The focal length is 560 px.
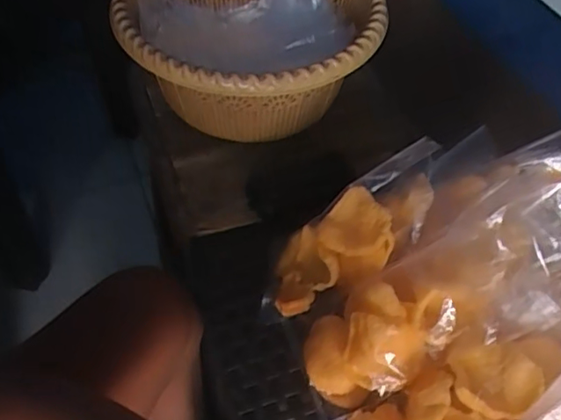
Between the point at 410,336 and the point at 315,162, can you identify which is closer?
the point at 410,336

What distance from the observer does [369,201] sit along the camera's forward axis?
17.09 inches

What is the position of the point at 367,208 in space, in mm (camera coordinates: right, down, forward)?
(67, -1, 433)

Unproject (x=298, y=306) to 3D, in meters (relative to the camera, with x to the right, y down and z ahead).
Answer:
(0.015, 0.078, 0.456)

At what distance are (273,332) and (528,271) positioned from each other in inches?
8.12

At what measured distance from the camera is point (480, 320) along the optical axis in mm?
392

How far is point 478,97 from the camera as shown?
4.460 feet

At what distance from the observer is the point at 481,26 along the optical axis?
1248 millimetres

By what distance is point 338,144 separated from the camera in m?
0.576

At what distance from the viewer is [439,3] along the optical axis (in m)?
1.250

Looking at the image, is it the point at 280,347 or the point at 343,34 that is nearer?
the point at 280,347

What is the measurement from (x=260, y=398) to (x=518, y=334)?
0.196 meters

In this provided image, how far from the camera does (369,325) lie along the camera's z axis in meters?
0.393

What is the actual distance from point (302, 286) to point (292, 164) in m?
0.148

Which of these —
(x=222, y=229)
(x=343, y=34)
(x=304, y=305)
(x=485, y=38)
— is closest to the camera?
(x=304, y=305)

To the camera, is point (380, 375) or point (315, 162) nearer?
point (380, 375)

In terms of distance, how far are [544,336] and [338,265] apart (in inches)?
5.96

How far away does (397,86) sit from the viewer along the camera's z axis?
1.486m

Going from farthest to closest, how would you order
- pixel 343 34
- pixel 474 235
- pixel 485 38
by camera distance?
pixel 485 38 → pixel 343 34 → pixel 474 235

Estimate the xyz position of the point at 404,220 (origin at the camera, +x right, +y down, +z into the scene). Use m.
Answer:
(0.101, 0.009, 0.458)

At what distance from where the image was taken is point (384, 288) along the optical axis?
0.402 m

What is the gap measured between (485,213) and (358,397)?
16.3cm

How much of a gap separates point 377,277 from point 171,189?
0.247m
